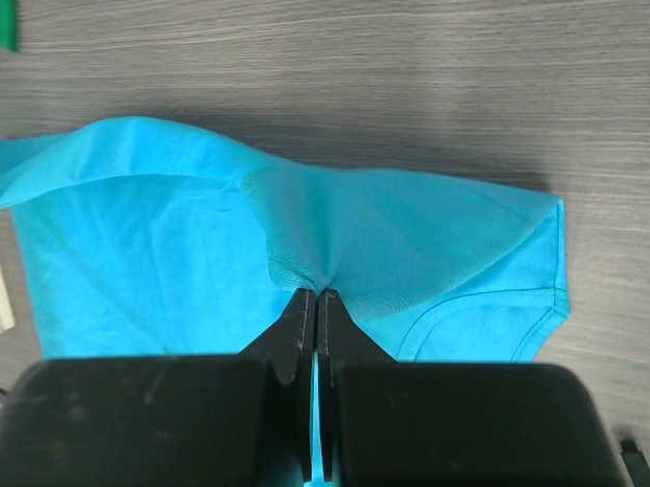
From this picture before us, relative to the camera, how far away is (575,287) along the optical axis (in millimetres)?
274

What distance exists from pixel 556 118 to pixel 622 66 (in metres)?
0.040

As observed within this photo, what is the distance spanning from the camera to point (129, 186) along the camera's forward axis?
1.259 ft

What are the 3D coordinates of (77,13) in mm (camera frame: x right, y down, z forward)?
(-219, -205, 362)

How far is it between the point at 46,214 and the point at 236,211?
0.253 meters

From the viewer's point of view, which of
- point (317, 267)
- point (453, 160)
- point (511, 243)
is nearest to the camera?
point (317, 267)

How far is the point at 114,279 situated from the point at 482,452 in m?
0.471

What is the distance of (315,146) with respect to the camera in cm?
31.5

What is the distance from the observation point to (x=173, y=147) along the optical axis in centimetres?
30.4

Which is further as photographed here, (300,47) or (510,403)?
(300,47)

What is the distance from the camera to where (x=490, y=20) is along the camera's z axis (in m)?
0.246

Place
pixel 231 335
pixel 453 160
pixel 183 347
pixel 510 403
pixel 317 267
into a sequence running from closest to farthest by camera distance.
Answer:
1. pixel 510 403
2. pixel 317 267
3. pixel 453 160
4. pixel 231 335
5. pixel 183 347

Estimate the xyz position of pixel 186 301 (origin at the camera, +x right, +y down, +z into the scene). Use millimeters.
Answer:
(-136, 57, 404)

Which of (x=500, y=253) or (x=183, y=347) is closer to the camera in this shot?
(x=500, y=253)

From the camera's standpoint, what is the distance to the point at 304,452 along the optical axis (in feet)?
0.241

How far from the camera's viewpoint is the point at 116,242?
41.5 cm

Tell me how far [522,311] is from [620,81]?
14.9 centimetres

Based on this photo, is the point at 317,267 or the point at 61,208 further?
the point at 61,208

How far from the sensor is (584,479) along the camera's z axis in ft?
0.097

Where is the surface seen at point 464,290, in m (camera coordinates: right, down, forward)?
(0.093, 0.032, 0.274)

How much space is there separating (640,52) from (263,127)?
24.6cm

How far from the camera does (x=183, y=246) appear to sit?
381 mm

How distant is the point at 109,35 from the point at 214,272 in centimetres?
22.7
